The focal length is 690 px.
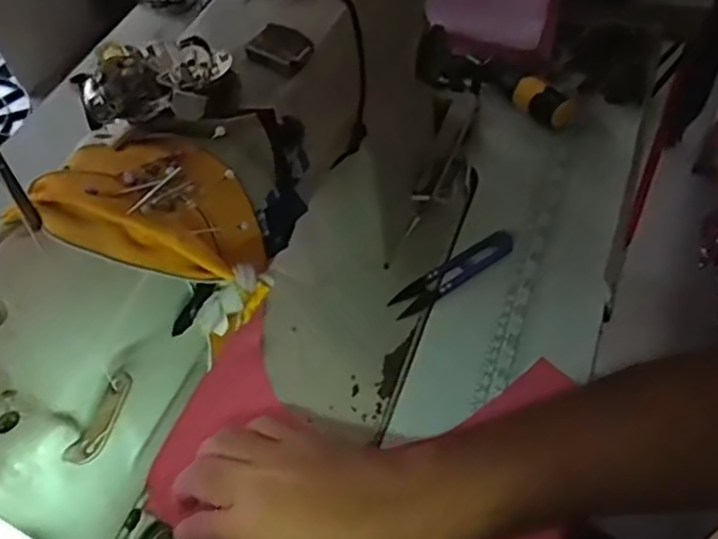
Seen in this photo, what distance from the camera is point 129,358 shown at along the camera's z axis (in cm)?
24.5

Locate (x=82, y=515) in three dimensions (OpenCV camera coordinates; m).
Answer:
(-0.093, 0.083, 0.232)

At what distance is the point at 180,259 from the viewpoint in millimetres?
259

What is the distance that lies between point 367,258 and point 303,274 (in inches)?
1.99

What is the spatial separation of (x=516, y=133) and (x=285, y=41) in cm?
30.9

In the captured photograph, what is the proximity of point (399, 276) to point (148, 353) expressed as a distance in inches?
10.97

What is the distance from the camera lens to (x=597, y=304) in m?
0.470

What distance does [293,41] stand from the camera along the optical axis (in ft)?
1.066

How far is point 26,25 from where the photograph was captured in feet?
6.142

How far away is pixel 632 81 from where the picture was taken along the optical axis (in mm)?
642

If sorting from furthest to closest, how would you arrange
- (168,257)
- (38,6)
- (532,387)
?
(38,6)
(532,387)
(168,257)

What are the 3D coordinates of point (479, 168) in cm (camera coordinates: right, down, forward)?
(9.8, -8.3, 56.4)

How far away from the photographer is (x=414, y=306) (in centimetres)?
49.2

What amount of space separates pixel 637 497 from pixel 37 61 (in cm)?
200.6

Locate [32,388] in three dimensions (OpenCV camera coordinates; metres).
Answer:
(-0.105, 0.038, 0.223)

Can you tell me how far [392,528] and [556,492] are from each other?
85 mm

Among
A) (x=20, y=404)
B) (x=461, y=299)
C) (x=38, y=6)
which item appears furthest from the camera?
(x=38, y=6)

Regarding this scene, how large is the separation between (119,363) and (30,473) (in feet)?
0.147

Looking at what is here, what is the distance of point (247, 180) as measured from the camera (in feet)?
0.981

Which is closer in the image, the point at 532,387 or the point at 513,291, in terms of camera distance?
the point at 532,387

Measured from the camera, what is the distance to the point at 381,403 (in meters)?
0.447

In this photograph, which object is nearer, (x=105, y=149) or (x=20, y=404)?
(x=20, y=404)

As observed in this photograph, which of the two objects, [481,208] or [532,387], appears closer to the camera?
[532,387]
